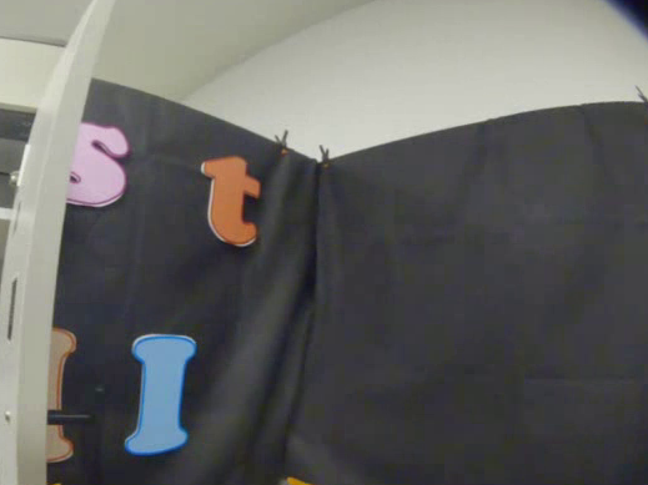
Query: What's the depth of point (450, 298) in this frame? Answer in a sentence.
Result: Point (450, 298) appears at a camera distance of 848 mm.
Query: What's the depth of the cloth wall near (490, 339) in this frame? Answer in a sentence.
Result: The cloth wall near (490, 339) appears at a camera distance of 764 mm.
Query: What's the depth of point (345, 249) in this frame? Answer in a sentence.
Result: Point (345, 249) appears at a camera distance of 1038 mm.
Query: What's the depth of point (467, 441) in this frame? Answer in a sentence.
Result: Point (467, 441) appears at a camera distance of 689 mm.
